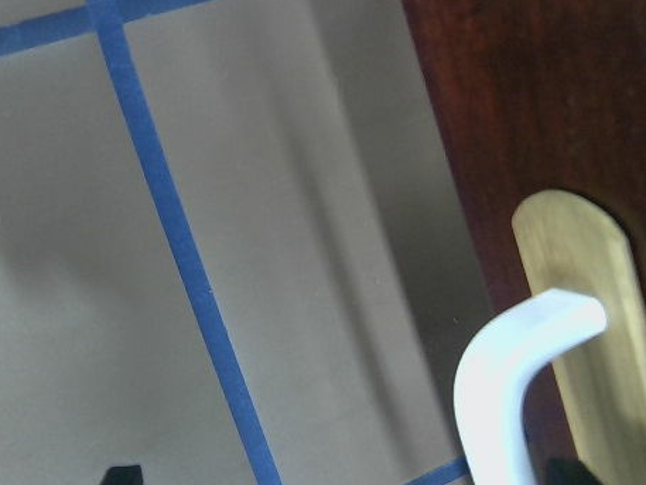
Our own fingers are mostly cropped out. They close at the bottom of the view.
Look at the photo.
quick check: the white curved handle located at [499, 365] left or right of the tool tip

right

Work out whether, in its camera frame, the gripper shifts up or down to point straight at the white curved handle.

up

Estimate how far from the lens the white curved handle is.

14.6 centimetres

